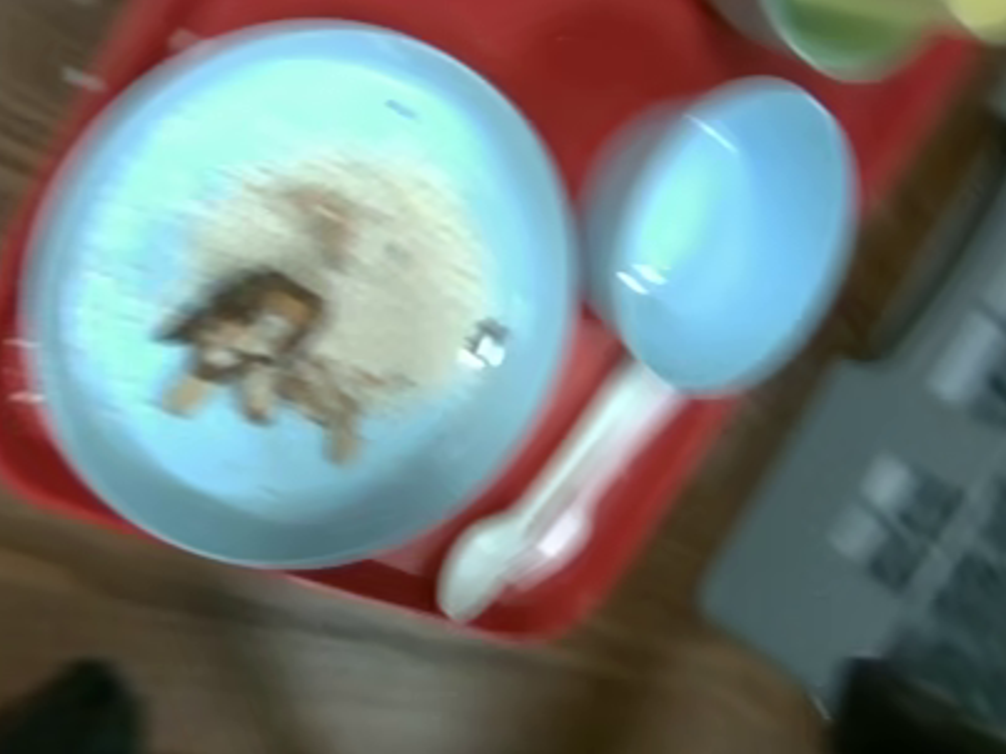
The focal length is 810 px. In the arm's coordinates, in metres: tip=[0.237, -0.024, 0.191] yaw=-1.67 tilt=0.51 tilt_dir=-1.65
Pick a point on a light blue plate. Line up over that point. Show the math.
Light blue plate: pixel (228, 485)
Going straight down, the gripper lands at: (175, 276)
Offset right in the image ≈ 0.007 m
Offset up in the image ≈ -0.080 m
Image right, in the arm's axes = (cos(yaw), sin(yaw)) = (cos(-1.67), sin(-1.67)) = (-0.099, -0.995)
Image up, in the arm's axes = (-sin(yaw), cos(yaw)) = (0.995, -0.099)
Move = offset right × image right + offset up × image up = 0.007 × (-0.099, -0.995) + (-0.080) × (0.995, -0.099) = (-0.080, 0.001) m
New position = tip + move = (0.237, -0.024) + (-0.080, 0.001) = (0.157, -0.023) m
Distance to move = √((-0.080)² + 0.001²) = 0.080 m
Already lined up (within 0.02 m)? 0.080 ≥ 0.02, so no
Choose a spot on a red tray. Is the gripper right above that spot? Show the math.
Red tray: pixel (590, 33)
Going straight down, the gripper lands at: (175, 276)
Offset right in the image ≈ 0.155 m
Offset up in the image ≈ 0.069 m
Image right, in the arm's axes = (cos(yaw), sin(yaw)) = (cos(-1.67), sin(-1.67)) = (-0.099, -0.995)
Image up, in the arm's axes = (-sin(yaw), cos(yaw)) = (0.995, -0.099)
Move = offset right × image right + offset up × image up = 0.155 × (-0.099, -0.995) + 0.069 × (0.995, -0.099) = (0.053, -0.161) m
New position = tip + move = (0.237, -0.024) + (0.053, -0.161) = (0.290, -0.185) m
Distance to move = √(0.053² + (-0.161)²) = 0.169 m
Lined up (within 0.02 m)? 0.169 ≥ 0.02, so no
